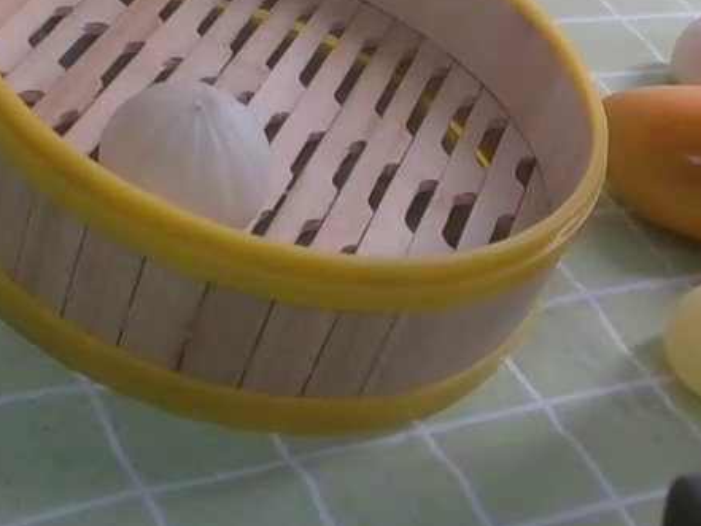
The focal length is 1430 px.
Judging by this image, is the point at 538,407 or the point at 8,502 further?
the point at 538,407

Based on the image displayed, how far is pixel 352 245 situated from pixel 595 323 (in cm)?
10.4

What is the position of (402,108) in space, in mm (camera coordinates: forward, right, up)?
(511, 18, 55)

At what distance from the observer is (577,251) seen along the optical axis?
53.1cm

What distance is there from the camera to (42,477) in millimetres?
371

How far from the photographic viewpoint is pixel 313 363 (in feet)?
1.305

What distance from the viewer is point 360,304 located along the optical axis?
0.385 metres

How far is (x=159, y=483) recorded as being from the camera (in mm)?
384

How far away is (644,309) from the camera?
51.8cm

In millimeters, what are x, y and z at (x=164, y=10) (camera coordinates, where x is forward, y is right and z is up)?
(506, -66, 90)

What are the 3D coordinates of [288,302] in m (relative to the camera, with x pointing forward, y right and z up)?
(0.379, -0.016, -0.011)

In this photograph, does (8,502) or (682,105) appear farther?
(682,105)

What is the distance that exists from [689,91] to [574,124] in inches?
3.40

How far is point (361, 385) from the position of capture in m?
0.410

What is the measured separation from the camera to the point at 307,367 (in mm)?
398

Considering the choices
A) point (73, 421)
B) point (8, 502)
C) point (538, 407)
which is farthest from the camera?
point (538, 407)

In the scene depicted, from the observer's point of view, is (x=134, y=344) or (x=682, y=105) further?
(x=682, y=105)

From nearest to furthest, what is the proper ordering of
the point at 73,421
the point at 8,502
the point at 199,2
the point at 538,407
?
the point at 8,502
the point at 73,421
the point at 538,407
the point at 199,2

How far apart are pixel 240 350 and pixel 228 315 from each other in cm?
1.4

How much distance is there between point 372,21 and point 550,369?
6.03 inches

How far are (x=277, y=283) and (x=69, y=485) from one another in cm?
7.6

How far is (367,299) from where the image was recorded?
1.264 ft

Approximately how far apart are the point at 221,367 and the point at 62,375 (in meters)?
0.046
